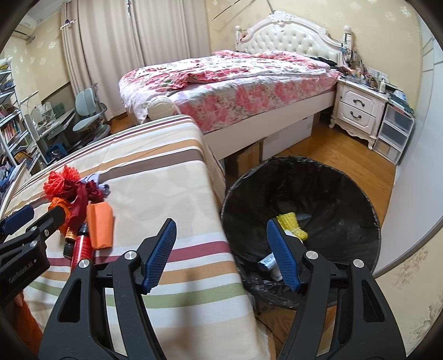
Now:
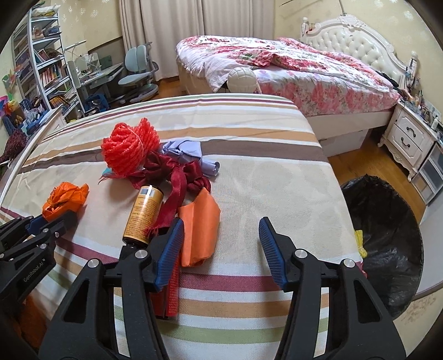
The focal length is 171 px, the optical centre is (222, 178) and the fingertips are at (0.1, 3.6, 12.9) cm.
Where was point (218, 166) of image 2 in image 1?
[107, 187]
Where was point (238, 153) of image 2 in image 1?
[125, 174]
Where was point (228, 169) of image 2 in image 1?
[115, 187]
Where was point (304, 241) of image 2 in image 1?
[155, 228]
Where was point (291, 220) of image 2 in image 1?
[148, 214]
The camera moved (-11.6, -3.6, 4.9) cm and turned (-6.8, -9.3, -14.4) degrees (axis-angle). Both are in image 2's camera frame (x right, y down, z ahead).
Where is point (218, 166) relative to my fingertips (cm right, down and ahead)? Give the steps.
Match in image 1: (107, 187)
Lens distortion: too large to triangulate
Depth by eye ≈ 16.9 cm
Right of the camera = (x − centre x) × depth ÷ focal length = (218 − 222) × 16.9 ÷ 171 = -0.4 cm
Down from the camera = (y − centre y) × depth ÷ focal length = (166 − 178) × 16.9 ÷ 171 = -1.2 cm
Offset = (right, down, depth) − fingertips = (-0.4, -1.2, 16.9) − (0.1, 3.6, 12.9) = (-0.5, -4.8, 4.0) cm
Between the fingers? no
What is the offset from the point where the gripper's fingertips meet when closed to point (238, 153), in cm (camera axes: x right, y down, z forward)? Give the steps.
Match in image 1: (125, 174)
Lens distortion: too large to triangulate
Depth by eye ≈ 19.0 cm
Right of the camera = (x − centre x) × depth ÷ focal length = (238 − 222) × 19.0 ÷ 171 = 1.8 cm
Down from the camera = (y − centre y) × depth ÷ focal length = (153 − 178) × 19.0 ÷ 171 = -2.8 cm
Offset = (right, down, depth) − fingertips = (1.8, -2.8, 19.0) − (0.1, 3.6, 12.9) = (1.7, -6.4, 6.1) cm
Between the fingers? no
